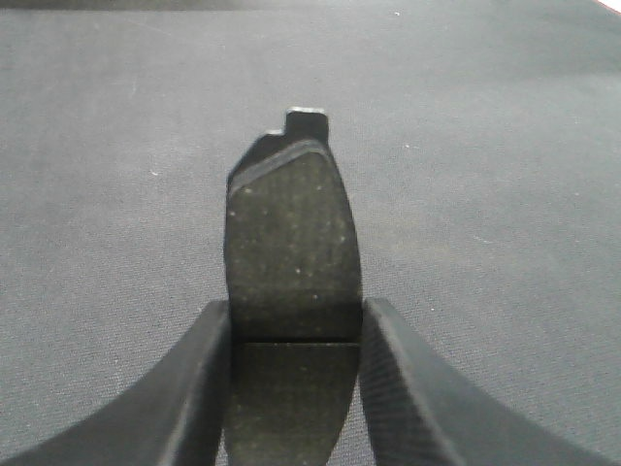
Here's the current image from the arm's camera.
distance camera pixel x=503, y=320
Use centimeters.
37.3 centimeters.
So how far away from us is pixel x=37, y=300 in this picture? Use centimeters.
35.6 centimeters.
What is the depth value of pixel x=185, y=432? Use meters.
0.072 meters.
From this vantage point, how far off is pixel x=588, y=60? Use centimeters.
76.2 centimeters.
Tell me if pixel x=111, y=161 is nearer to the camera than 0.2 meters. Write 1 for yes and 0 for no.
0
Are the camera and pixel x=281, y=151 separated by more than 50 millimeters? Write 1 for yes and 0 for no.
1
